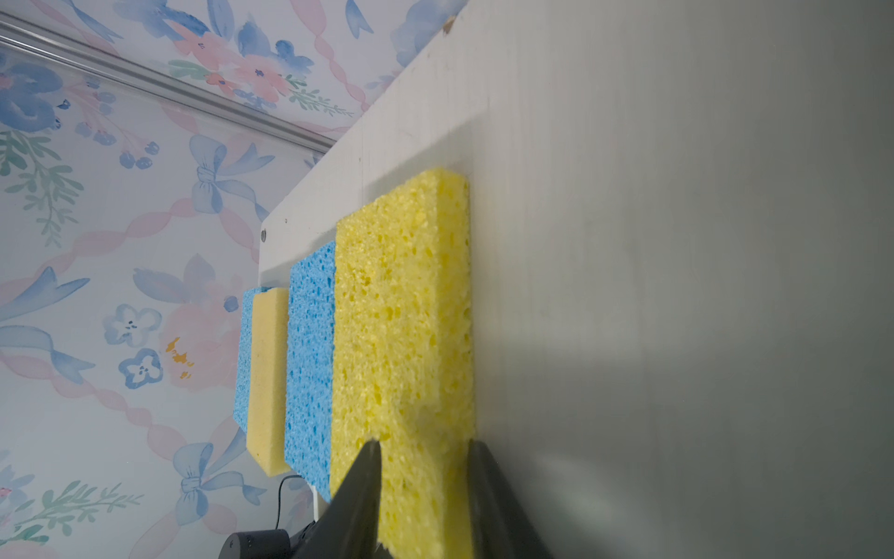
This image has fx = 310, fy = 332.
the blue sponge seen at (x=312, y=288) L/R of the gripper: Left
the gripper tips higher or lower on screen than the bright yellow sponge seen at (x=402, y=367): Lower
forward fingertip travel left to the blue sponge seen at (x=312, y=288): 3.8 in
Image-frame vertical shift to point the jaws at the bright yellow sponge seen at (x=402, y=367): Up
